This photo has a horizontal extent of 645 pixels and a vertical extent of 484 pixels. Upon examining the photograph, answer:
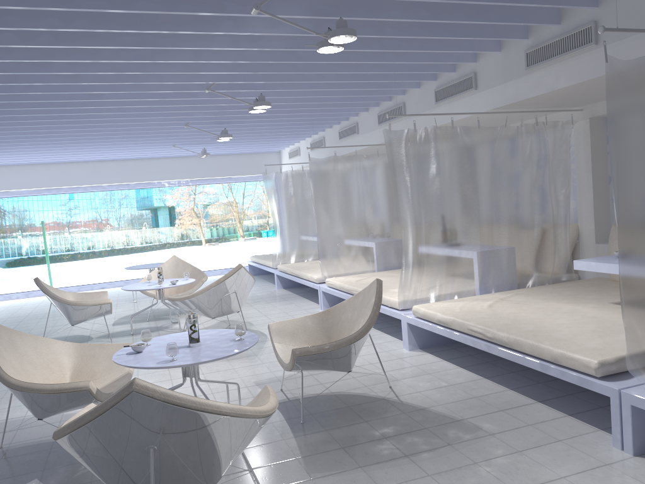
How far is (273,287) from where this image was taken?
918cm

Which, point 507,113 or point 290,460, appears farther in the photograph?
point 507,113

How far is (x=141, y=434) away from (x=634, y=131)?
2.48 meters

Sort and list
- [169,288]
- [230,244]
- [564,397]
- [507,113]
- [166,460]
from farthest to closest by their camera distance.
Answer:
[230,244] → [169,288] → [507,113] → [564,397] → [166,460]

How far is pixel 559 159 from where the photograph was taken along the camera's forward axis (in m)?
5.23

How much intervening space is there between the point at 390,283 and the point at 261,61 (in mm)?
2632

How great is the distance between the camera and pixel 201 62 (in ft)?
14.2

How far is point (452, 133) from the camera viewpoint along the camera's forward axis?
484cm

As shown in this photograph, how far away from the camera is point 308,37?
4.20 m

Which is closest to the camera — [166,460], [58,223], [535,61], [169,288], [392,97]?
[166,460]

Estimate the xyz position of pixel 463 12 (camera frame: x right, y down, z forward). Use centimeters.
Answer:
(97, -157, 383)

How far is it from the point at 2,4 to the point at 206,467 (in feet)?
8.43

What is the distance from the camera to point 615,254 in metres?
3.84

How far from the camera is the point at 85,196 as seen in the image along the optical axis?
39.9 feet

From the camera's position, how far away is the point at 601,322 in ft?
11.4

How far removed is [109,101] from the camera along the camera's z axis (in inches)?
225

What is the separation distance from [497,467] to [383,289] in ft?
9.76

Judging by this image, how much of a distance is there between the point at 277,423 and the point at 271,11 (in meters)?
2.49

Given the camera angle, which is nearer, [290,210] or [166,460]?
[166,460]

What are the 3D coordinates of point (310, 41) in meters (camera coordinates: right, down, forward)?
(-0.09, -1.51, 4.21)

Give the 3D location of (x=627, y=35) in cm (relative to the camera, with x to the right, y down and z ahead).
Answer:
(196, -133, 359)

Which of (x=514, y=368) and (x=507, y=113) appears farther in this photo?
(x=507, y=113)

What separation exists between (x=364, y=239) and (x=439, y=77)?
2.20m
